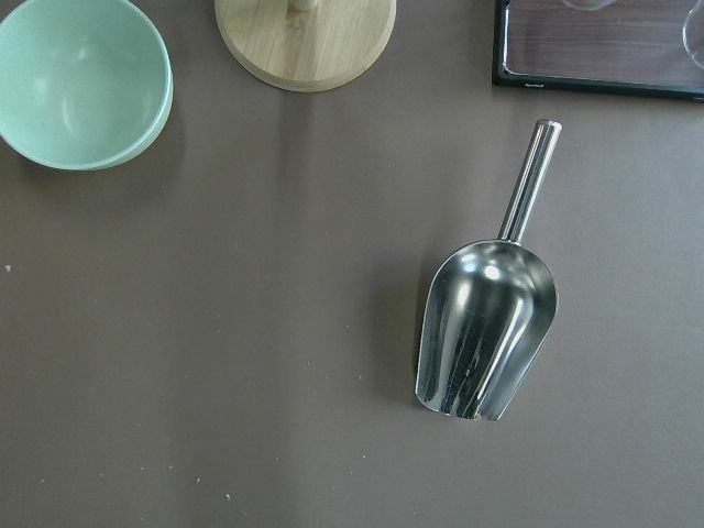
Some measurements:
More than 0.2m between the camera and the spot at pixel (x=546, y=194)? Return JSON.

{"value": true}

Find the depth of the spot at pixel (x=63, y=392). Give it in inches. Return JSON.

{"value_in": 16.0}

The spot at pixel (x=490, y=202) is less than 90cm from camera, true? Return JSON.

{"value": true}

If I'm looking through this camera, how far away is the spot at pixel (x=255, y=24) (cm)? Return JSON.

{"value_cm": 41.6}

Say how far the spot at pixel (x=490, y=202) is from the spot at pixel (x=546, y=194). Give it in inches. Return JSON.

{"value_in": 1.9}

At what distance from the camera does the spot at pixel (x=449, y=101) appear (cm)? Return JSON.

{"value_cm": 42.8}

